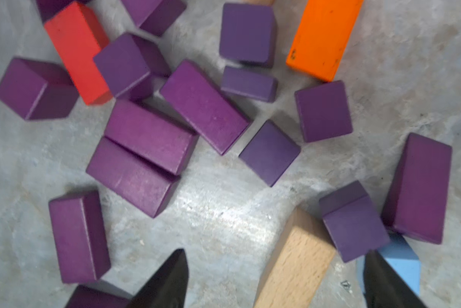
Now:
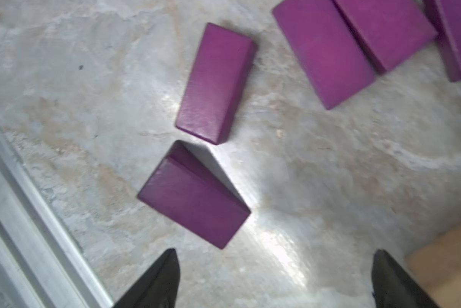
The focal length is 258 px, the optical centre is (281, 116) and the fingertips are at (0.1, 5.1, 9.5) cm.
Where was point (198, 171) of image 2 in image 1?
[96, 303]
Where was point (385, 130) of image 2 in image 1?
[206, 203]
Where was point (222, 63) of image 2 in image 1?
[71, 224]
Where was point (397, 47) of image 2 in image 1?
[174, 157]
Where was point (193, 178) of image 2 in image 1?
out of view
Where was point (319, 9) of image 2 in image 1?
[114, 156]
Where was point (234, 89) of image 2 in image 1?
[89, 235]
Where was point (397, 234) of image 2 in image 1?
[247, 267]
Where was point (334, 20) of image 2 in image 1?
[128, 158]
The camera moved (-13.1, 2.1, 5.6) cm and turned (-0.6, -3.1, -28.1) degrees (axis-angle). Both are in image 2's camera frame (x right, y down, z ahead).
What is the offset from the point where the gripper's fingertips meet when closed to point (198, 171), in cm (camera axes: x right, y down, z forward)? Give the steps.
In image 1: (96, 303)
Lens distortion: small
Without the rotation = (96, 303) rotated by (0.6, 3.1, 28.1) degrees = (56, 191)
Parallax in x = 56 − 198 = -142 px
Pixels from centre = 56 − 281 = -225 px
Depth = (focal length × move right − pixels from centre × move ahead) ÷ parallax = (258 × (-13.1) − (-225) × 5.6) ÷ (-142) = (-3379.8 − (-1260)) ÷ (-142) = -2119.8 ÷ (-142) = 14.9 cm
Right of the camera ≈ -4.8 cm
Down from the camera ≈ 2.9 cm
Offset = (right, down, depth) − fingertips = (-4.8, 2.9, 14.9) − (0.1, 5.1, 9.5) = (-4.9, -2.2, 5.4) cm
If I closed now, would that point be between the fingertips? no
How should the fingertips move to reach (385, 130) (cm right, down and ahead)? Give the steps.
In image 1: (206, 203)
Lens distortion: small
Without the rotation = (206, 203) rotated by (0.6, 3.1, 28.1) degrees = (190, 157)
Parallax in x = 190 − 385 = -195 px
Pixels from centre = 190 − 281 = -91 px
Depth = (focal length × move right − pixels from centre × move ahead) ÷ parallax = (258 × (-13.1) − (-91) × 5.6) ÷ (-195) = (-3379.8 − (-509.6)) ÷ (-195) = -2870.2 ÷ (-195) = 14.7 cm
Right of the camera = (x − centre x) × depth ÷ focal length = (385 − 281) × 14.7 ÷ 258 = 5.9 cm
Down from the camera = (y − centre y) × depth ÷ focal length = (130 − 116) × 14.7 ÷ 258 = 0.8 cm
Offset = (right, down, depth) − fingertips = (5.9, 0.8, 14.7) − (0.1, 5.1, 9.5) = (5.8, -4.3, 5.2) cm
If I closed now, would that point be between the fingertips? no
